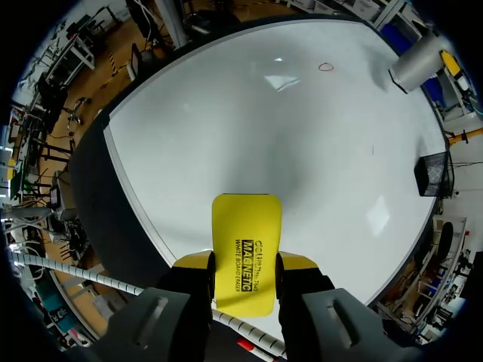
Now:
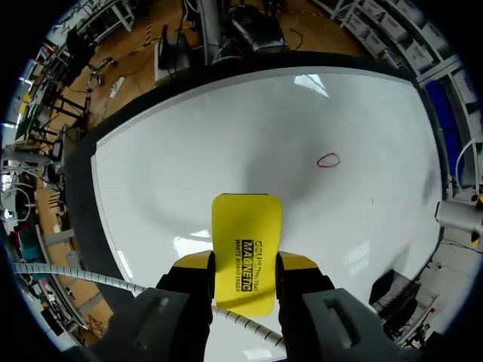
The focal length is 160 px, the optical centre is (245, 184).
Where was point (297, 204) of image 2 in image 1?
[320, 94]
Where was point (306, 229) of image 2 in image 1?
[337, 112]
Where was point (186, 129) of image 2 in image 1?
[208, 66]
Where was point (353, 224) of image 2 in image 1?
[369, 109]
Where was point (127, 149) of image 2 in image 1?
[149, 99]
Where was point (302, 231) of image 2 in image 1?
[335, 114]
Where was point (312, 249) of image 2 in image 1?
[351, 130]
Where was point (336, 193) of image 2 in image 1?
[343, 86]
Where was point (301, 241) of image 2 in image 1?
[339, 123]
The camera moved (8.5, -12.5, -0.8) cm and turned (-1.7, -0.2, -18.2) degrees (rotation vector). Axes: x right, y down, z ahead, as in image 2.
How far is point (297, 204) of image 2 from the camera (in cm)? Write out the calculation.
Match in image 1: (320, 94)
Lens distortion: too large to triangulate
Depth: about 19.6 cm
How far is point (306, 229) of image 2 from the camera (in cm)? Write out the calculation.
Match in image 1: (337, 112)
Lens distortion: too large to triangulate
Depth: about 19.6 cm
